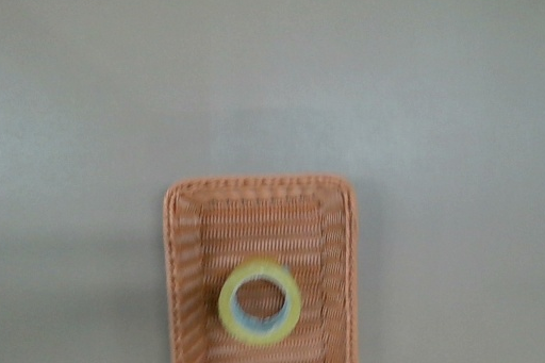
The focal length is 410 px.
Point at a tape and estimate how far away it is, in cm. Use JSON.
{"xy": [253, 330], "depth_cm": 56.2}
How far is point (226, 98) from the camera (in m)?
0.551
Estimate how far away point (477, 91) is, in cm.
56.8
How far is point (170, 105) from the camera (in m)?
0.549
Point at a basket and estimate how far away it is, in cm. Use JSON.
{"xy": [296, 220], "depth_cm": 57.1}
